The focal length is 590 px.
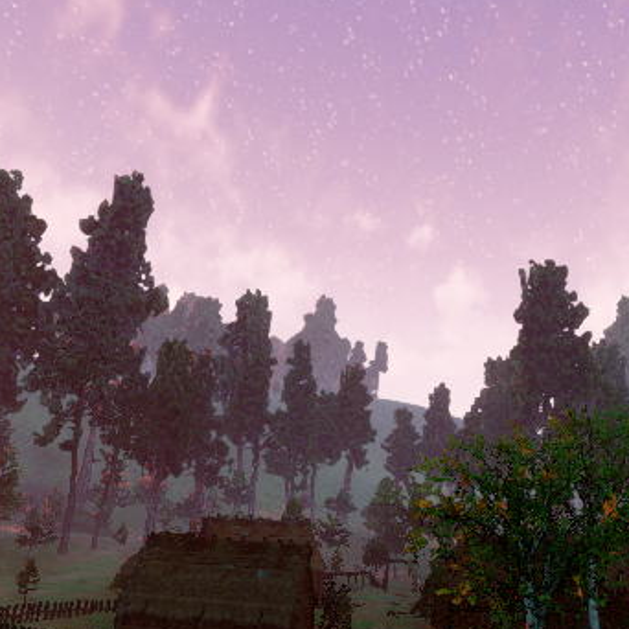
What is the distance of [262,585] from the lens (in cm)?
4029

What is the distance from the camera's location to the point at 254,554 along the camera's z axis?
42.8 metres

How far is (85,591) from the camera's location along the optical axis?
2211 inches

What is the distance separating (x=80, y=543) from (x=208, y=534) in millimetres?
27862

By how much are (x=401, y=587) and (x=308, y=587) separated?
1271 inches

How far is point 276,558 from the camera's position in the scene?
139 feet

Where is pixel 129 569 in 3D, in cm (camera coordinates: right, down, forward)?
(-1605, 2258, 5090)

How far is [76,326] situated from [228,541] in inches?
1833

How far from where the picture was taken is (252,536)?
6211cm

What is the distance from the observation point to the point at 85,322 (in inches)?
3127

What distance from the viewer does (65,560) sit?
70215 mm

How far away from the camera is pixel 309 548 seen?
42.8 metres

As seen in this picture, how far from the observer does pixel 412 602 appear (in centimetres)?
6179

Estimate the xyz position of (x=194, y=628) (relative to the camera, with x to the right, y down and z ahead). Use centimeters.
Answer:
(-806, 2141, 3890)

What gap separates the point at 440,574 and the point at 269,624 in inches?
673

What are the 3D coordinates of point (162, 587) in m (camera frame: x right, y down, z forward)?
(-10.62, 19.52, 40.90)
